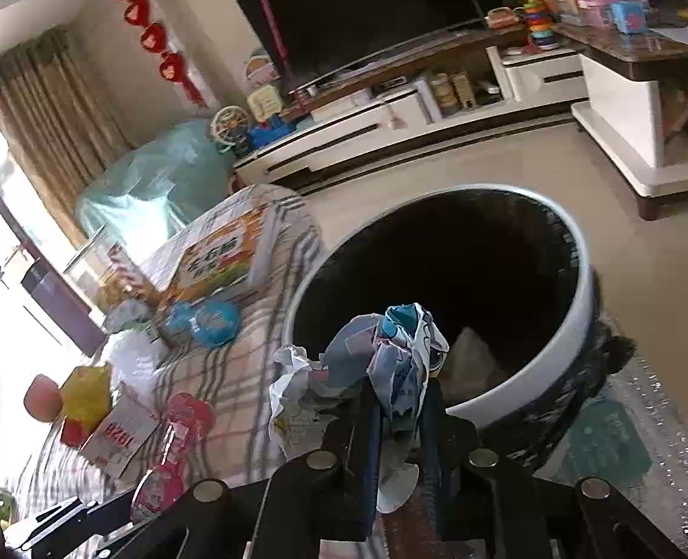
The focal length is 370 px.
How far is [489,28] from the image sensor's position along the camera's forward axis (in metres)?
1.25

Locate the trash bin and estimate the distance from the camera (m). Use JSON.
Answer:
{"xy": [533, 379], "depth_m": 0.142}

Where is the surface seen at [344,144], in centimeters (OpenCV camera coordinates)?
(-1.3, -66.9, 176.3)

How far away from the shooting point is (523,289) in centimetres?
27.1

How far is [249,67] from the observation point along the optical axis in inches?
75.47

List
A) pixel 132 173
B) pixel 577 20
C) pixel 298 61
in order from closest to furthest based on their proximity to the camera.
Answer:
pixel 577 20, pixel 298 61, pixel 132 173

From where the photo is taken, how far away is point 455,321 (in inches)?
12.79

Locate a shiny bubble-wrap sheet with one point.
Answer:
[654, 448]

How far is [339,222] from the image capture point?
1.58m

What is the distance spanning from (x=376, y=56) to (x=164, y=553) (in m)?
1.90

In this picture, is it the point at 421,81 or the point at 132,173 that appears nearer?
the point at 421,81

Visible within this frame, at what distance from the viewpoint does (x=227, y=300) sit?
0.35 meters

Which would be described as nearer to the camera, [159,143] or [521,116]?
[521,116]

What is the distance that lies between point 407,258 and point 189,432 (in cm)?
22.2

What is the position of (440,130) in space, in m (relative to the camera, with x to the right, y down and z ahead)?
(0.424, -0.687, 1.563)

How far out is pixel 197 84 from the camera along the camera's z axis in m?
2.00

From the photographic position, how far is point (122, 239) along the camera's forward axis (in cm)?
203.3

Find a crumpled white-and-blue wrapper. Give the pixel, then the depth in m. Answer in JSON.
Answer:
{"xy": [382, 361], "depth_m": 0.102}

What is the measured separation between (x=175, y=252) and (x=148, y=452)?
458 mm

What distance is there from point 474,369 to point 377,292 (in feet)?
0.36
